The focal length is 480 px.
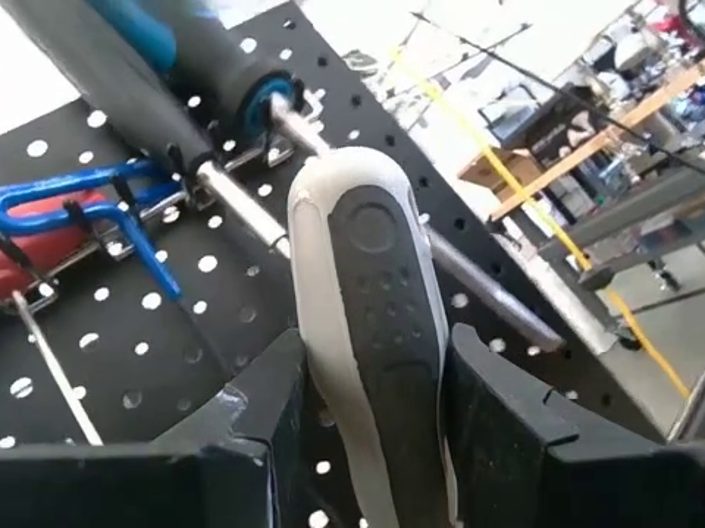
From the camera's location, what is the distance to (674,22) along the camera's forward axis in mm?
1578

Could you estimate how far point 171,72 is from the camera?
18.4 centimetres

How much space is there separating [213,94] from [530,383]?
15.6cm

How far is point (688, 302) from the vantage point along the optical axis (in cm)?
253.9

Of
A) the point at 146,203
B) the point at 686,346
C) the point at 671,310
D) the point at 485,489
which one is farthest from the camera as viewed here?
the point at 671,310

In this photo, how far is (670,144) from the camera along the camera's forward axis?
1758mm

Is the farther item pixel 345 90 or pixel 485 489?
pixel 345 90

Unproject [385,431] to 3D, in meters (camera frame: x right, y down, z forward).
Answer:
(0.006, 0.032, 0.090)

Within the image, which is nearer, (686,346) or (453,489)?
(453,489)

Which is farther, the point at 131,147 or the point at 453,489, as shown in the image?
the point at 131,147

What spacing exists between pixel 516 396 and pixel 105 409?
5.20 inches

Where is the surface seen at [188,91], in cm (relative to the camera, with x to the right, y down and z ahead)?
(-6.4, -6.8, 18.5)

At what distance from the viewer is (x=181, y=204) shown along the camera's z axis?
180 mm

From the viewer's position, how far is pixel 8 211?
0.470 feet

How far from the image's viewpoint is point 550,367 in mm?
205

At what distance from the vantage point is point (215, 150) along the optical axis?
18.0cm

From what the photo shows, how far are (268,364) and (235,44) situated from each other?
149 mm

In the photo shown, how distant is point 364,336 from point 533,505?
0.04 metres

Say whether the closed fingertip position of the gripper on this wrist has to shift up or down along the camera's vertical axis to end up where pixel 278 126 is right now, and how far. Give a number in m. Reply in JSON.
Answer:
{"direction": "up", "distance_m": 0.074}

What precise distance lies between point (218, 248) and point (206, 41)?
8.0cm

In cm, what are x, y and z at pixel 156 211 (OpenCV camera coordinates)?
(-7.3, -1.9, 17.5)

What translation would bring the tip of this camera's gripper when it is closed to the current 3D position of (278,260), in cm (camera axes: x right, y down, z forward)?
(-3.6, -2.2, 7.2)

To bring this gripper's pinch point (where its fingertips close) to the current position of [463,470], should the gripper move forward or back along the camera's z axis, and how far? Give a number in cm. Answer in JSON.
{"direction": "back", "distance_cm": 2.1}

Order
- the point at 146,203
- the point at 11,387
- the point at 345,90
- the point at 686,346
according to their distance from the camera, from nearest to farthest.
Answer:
the point at 11,387 → the point at 146,203 → the point at 345,90 → the point at 686,346

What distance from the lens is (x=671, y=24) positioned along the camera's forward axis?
158.6cm

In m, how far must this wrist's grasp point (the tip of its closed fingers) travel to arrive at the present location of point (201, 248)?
0.10

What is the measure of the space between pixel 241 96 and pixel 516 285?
14.0 cm
